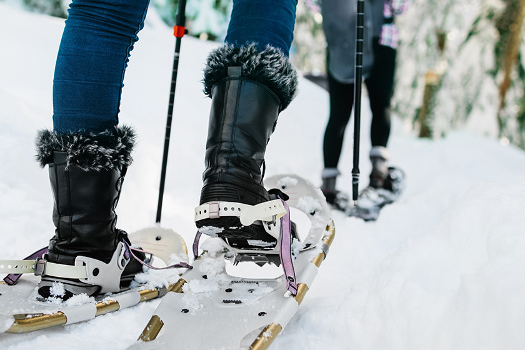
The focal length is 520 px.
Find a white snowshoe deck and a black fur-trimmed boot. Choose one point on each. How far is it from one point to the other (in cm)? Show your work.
White snowshoe deck: at (24, 298), depth ≈ 99.6 cm
Black fur-trimmed boot: at (241, 130), depth ≈ 104.6 cm
Gap across the image ≈ 52.8 cm
Depth gap = 104.6 − 99.6 = 5.0 cm
Straight-line distance = √(gap across the image² + depth gap²) = √(52.8² + 5.0²) = 53.0 cm
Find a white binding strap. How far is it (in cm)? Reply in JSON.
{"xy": [27, 268], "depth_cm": 103.0}
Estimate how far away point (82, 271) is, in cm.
103.9
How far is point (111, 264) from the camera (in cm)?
110.4
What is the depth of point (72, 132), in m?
1.046
